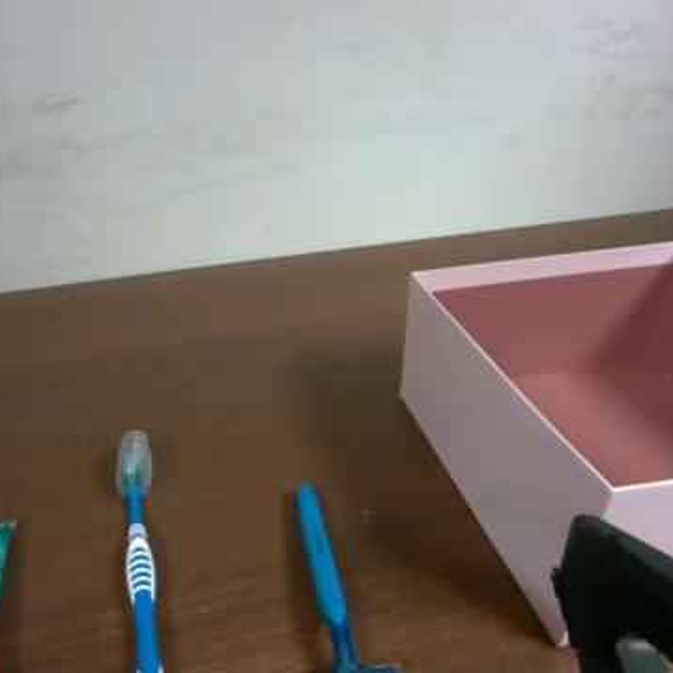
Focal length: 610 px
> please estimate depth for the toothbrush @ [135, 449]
Looking through the camera, the toothbrush @ [135, 449] is about 35.5 centimetres away.
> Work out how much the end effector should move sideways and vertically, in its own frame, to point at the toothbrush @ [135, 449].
The alignment correction needed for the toothbrush @ [135, 449] in the end effector's frame is 8.1 centimetres left and 14.3 centimetres down.
